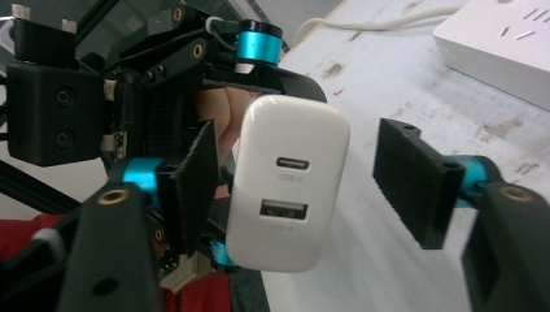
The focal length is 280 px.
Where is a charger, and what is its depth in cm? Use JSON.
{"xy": [289, 189], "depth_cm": 7.2}
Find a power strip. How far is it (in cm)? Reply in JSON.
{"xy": [498, 44], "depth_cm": 16.0}
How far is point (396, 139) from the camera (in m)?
0.09
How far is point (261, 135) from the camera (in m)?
0.07
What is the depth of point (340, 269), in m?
0.17
